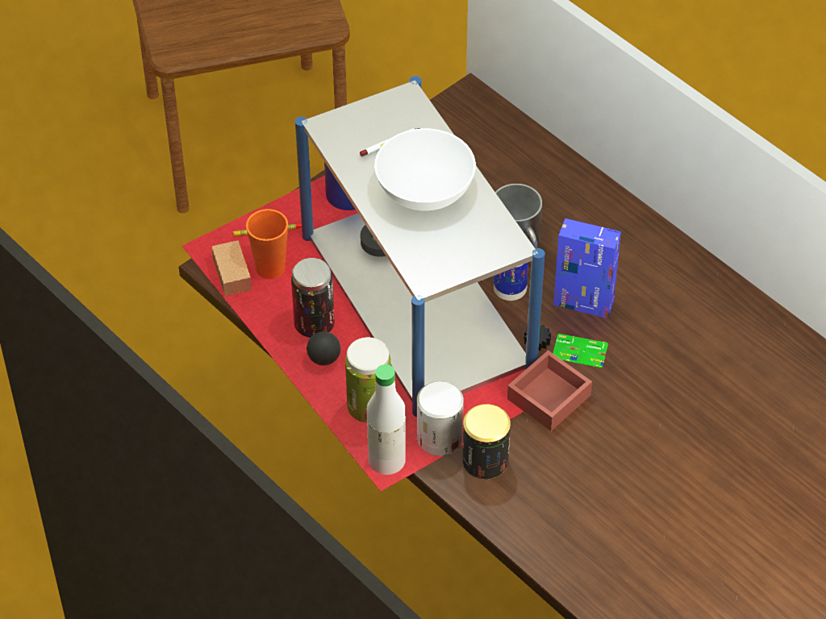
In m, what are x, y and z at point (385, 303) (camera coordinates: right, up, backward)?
(-0.047, 0.010, -3.787)

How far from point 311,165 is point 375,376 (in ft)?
5.692

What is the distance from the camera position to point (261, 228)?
381.2cm

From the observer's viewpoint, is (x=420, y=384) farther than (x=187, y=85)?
No

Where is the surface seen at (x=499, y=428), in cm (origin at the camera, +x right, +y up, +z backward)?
(13.6, -18.7, -350.0)

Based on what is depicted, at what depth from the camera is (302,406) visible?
15.642 feet

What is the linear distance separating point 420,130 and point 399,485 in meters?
1.245

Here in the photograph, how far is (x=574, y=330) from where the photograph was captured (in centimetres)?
376.5

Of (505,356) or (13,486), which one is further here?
(13,486)

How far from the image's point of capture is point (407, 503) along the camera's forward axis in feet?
15.121

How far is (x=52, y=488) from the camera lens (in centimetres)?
388.1

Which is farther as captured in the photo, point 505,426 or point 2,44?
point 2,44

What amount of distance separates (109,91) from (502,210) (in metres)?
2.053

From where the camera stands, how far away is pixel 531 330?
3627 mm

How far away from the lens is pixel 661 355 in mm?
3732

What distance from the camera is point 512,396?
3655 millimetres

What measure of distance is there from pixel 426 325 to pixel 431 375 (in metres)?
0.108

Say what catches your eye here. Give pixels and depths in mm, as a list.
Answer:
- cup [268, 242]: 3747 mm
- tray [549, 390]: 3680 mm
